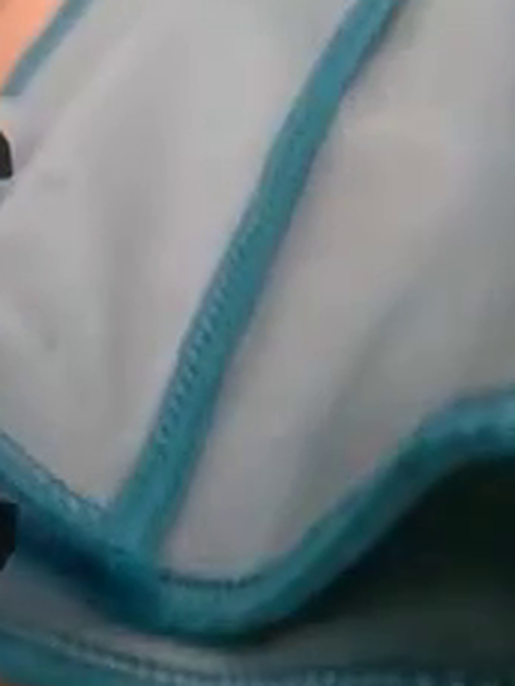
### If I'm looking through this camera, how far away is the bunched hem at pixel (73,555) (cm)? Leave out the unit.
11.1

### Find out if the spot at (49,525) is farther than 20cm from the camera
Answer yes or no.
No

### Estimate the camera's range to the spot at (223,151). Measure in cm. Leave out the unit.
16.3

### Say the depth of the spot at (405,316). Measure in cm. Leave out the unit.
13.1

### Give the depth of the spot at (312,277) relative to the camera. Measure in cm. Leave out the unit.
14.1

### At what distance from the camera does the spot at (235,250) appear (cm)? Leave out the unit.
14.6

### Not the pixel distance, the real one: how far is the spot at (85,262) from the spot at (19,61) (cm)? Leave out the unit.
6.8

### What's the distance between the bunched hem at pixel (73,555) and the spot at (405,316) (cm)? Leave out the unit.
5.3

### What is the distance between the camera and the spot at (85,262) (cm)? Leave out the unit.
14.8

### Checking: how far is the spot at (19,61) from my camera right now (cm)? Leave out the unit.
19.3

